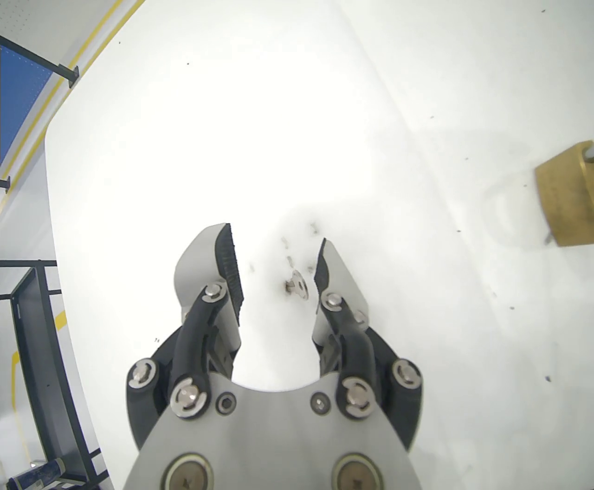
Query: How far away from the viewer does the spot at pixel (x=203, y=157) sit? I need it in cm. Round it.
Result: 20 cm
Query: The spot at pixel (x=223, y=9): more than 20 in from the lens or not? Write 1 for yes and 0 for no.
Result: 0
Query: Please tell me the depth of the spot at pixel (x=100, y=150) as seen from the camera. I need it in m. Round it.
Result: 0.27 m
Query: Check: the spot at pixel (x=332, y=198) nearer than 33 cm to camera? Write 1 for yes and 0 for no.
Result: 1
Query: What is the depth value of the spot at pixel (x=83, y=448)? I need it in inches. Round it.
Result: 25 in
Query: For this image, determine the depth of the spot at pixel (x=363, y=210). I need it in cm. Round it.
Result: 15 cm
